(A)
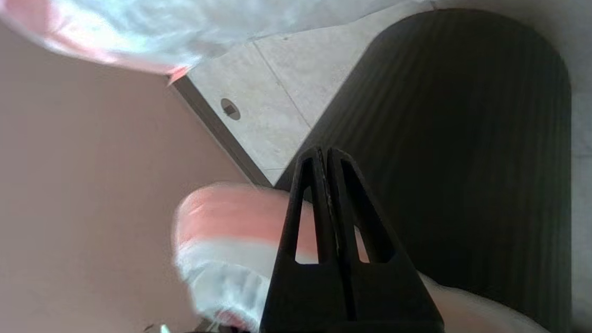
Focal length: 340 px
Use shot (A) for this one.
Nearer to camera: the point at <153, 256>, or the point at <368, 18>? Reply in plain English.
The point at <368, 18>, it seems.
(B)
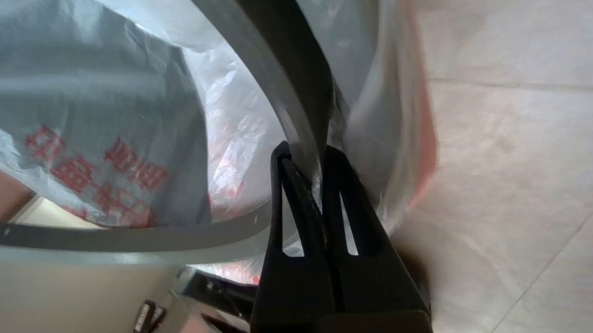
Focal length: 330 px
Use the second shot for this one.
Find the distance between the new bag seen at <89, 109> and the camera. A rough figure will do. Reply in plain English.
Its depth is about 212 mm.
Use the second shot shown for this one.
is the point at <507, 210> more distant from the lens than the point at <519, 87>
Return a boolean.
true
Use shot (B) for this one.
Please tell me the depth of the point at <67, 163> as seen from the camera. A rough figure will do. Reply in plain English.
About 209 mm.
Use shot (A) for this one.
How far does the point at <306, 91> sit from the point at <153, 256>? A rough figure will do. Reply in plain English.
Best guess: 527 mm.
